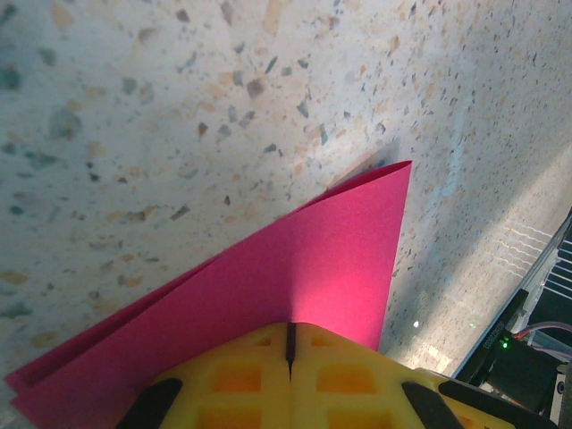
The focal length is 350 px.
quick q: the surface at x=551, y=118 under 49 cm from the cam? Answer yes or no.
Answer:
Yes.
